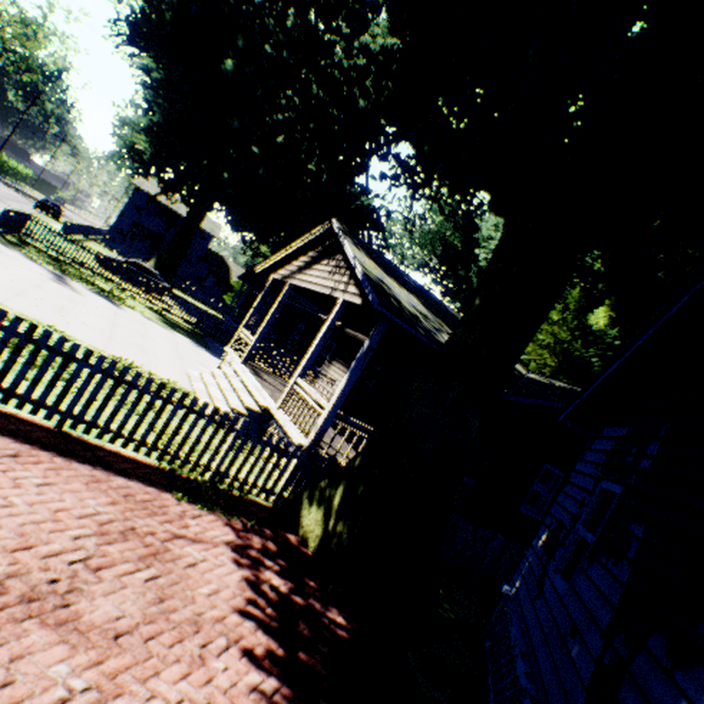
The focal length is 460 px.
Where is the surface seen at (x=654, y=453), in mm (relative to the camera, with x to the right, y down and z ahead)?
(3653, 1221, 5422)

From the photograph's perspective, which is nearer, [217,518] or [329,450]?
[217,518]

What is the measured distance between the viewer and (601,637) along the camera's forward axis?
14.1ft

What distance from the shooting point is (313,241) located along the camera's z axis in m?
15.9

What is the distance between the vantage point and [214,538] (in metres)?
6.62

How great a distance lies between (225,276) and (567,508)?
57333 mm

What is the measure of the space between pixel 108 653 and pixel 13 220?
23.2 metres

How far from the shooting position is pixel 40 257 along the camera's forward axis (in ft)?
69.5

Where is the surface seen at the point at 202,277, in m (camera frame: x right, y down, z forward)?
(-19.24, -9.75, 60.09)

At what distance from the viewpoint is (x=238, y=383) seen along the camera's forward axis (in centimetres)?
1441

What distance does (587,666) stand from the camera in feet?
14.0

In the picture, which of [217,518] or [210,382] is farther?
[210,382]

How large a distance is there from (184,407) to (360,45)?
299 inches

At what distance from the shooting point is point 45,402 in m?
6.95

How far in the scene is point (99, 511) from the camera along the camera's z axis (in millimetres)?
5745

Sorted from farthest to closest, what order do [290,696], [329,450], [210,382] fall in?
[210,382], [329,450], [290,696]

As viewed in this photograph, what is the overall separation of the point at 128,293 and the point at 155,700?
26.1 metres

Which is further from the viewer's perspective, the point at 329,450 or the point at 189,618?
the point at 329,450

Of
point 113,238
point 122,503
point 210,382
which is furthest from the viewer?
point 113,238

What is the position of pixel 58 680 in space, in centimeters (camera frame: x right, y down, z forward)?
(-216, 242, 352)

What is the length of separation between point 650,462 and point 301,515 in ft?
18.4

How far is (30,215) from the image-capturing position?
23.5m

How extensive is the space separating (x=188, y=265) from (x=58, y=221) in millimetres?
14770
